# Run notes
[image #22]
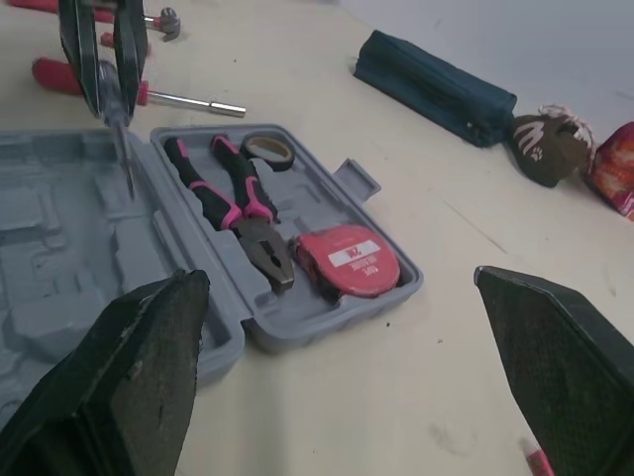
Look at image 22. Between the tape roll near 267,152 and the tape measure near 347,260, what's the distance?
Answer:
13.8 centimetres
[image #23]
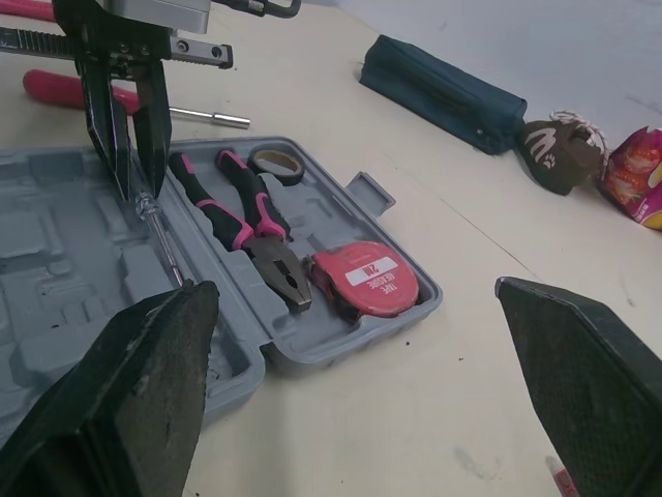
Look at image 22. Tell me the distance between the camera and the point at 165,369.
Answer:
6.9 centimetres
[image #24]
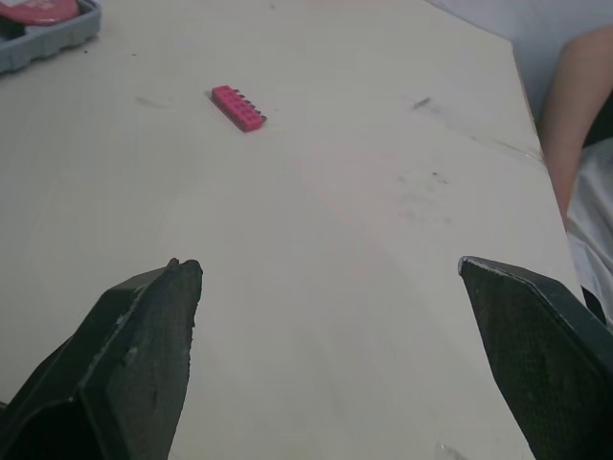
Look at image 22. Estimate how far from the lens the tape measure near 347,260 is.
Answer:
24.2 centimetres
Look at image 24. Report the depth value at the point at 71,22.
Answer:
27.9 centimetres
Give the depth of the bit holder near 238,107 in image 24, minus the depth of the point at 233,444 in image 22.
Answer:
13.4 centimetres
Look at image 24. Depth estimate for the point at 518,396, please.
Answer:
7.6 centimetres
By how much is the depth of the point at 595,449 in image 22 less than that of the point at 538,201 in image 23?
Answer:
41.8 centimetres
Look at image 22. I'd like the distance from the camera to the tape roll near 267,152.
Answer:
33.2 centimetres
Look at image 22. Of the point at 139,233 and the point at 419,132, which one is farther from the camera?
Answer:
the point at 419,132
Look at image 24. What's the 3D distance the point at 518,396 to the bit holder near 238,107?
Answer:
28.0 centimetres
